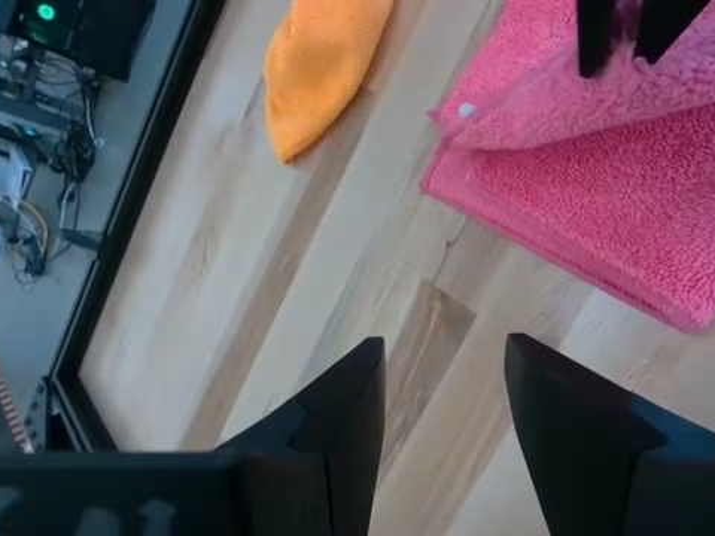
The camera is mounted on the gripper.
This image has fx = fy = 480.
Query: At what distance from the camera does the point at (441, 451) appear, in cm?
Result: Close to 24.8 cm.
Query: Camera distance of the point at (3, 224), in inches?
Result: Depth: 118.6 in.
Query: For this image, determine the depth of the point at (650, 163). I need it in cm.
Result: Its depth is about 19.1 cm.
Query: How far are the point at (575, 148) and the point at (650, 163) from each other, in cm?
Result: Looks like 3.2 cm.
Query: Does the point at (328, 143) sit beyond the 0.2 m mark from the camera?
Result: yes
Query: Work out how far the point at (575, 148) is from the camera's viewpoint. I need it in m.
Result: 0.211 m or so.
